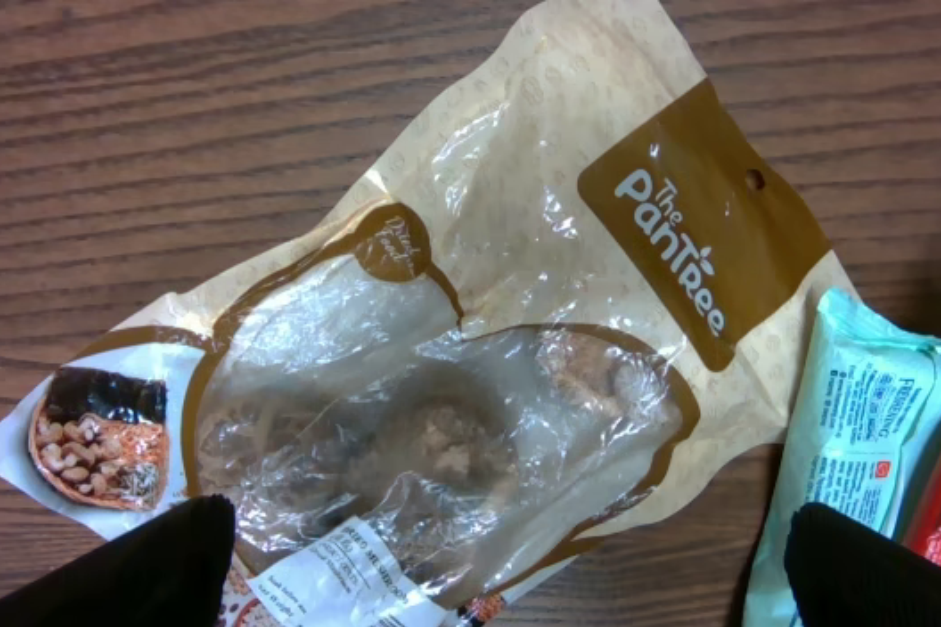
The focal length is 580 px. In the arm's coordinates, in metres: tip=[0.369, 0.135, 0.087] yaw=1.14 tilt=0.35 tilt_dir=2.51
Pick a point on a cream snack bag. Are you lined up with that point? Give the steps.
Cream snack bag: at (460, 385)
Going straight down, the gripper lands at: (496, 419)
Gap right in the picture ≈ -0.010 m
Gap up in the picture ≈ 0.010 m
Picture right, in the arm's axes = (cos(yaw), sin(yaw)) = (cos(1.14), sin(1.14)) = (0.418, 0.909)
Picture up, in the arm's axes = (-sin(yaw), cos(yaw)) = (-0.909, 0.418)
Move = gap right × picture right + gap up × picture up = -0.010 × (0.418, 0.909) + 0.010 × (-0.909, 0.418) = (-0.013, -0.005) m
New position = tip + move = (0.369, 0.135) + (-0.013, -0.005) = (0.356, 0.130) m
Distance to move = √((-0.013)² + (-0.005)²) = 0.014 m
Lined up (within 0.02 m)? 0.014 < 0.02, so yes
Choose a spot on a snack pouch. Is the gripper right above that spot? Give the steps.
Snack pouch: at (881, 394)
Going straight down, the gripper lands at: (496, 419)
Gap right in the picture ≈ 0.110 m
Gap up in the picture ≈ 0.007 m
Picture right, in the arm's axes = (cos(yaw), sin(yaw)) = (cos(1.14), sin(1.14)) = (0.418, 0.909)
Picture up, in the arm's axes = (-sin(yaw), cos(yaw)) = (-0.909, 0.418)
Move = gap right × picture right + gap up × picture up = 0.110 × (0.418, 0.909) + 0.007 × (-0.909, 0.418) = (0.040, 0.103) m
New position = tip + move = (0.369, 0.135) + (0.040, 0.103) = (0.409, 0.238) m
Distance to move = √(0.040² + 0.103²) = 0.110 m
Lined up (within 0.02 m)? 0.110 ≥ 0.02, so no
